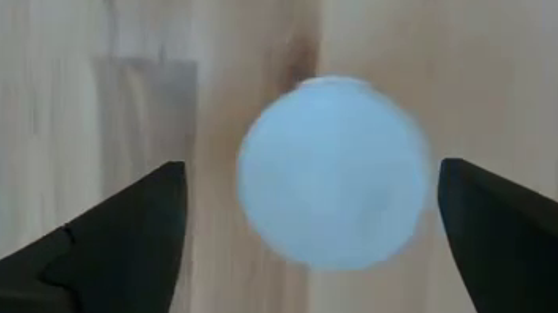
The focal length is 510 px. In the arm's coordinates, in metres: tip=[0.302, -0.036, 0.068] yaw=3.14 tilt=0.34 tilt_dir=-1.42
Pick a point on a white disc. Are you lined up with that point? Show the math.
White disc: pixel (335, 182)
Spot straight below the gripper: (311, 176)
Error right in the image: about 0.005 m
Error up in the image: about -0.002 m
Image right, in the arm's axes = (cos(yaw), sin(yaw)) = (cos(3.14), sin(3.14)) = (-1.000, 0.002)
Image up, in the arm's axes = (-sin(yaw), cos(yaw)) = (-0.002, -1.000)
Move = error right * image right + error up * image up = 0.005 * (-1.000, 0.002) + (-0.002) * (-0.002, -1.000) = (-0.005, 0.002) m
New position = tip + move = (0.302, -0.036) + (-0.005, 0.002) = (0.297, -0.034) m
Length of the move = sqrt((-0.005)^2 + 0.002^2) = 0.005 m
Lined up (within 0.02 m)? 0.005 < 0.02, so yes
